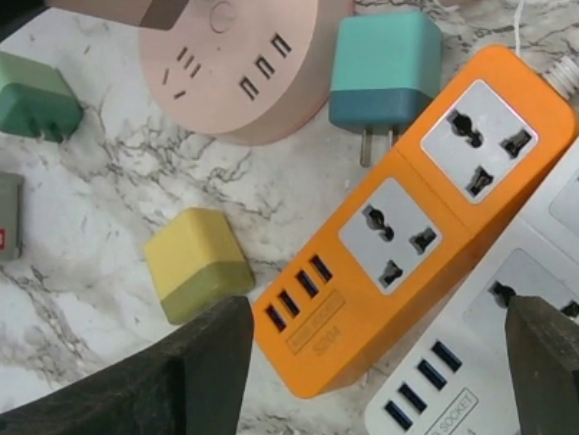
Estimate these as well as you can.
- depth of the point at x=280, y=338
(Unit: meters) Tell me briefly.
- The point at x=280, y=338 appears at a camera distance of 0.266 meters.
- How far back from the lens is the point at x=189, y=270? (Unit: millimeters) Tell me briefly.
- The camera sees the point at x=189, y=270 at a depth of 303 millimeters.
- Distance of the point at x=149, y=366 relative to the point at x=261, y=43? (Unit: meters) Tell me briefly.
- The point at x=149, y=366 lies at a distance from the point at x=261, y=43 of about 0.203 meters.
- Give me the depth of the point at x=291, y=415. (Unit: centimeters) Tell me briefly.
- In this image, the depth of the point at x=291, y=415 is roughly 29.8 centimeters.
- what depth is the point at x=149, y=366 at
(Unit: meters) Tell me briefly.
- The distance between the lens and the point at x=149, y=366 is 0.104 meters.
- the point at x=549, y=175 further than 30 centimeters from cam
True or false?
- false
